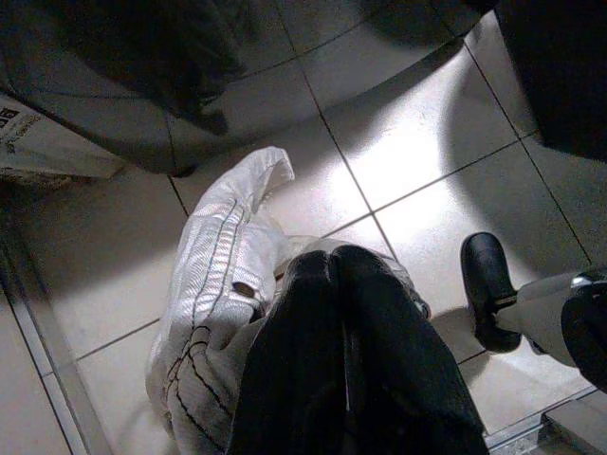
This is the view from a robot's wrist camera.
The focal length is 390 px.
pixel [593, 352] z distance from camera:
12 inches
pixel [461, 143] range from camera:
26 inches
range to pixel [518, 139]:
26 inches
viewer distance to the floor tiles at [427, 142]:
26 inches
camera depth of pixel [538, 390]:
24 inches
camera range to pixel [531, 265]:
25 inches
